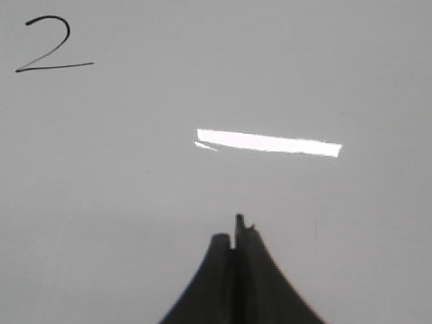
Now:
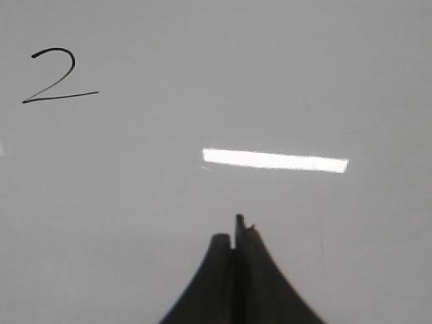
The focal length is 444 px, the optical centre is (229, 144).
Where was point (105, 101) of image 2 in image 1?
[99, 74]
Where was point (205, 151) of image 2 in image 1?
[199, 131]
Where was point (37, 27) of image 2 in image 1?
out of view
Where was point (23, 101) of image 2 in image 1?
[16, 70]
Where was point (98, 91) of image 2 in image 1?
[92, 62]
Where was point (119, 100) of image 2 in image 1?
[114, 74]
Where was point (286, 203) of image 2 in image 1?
[279, 185]
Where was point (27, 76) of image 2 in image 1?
[20, 45]
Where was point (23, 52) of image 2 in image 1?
[16, 19]
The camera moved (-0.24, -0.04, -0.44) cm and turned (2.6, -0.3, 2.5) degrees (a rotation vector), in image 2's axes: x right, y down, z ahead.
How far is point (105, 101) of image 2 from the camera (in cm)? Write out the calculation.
Same point in image 1: (99, 74)
Lens distortion: small
Without the rotation = (99, 74) rotated by (-2.6, 0.3, -2.5) degrees = (100, 100)
Parallax in x = 100 - 105 = -5 px, too small to triangulate
Depth by eye ≈ 37.7 cm
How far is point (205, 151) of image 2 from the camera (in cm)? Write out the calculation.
Same point in image 1: (199, 131)
Lens distortion: small
Without the rotation = (199, 131) rotated by (-2.6, 0.3, -2.5) degrees = (201, 152)
Parallax in x = 201 - 205 = -4 px, too small to triangulate
Depth by eye ≈ 37.0 cm
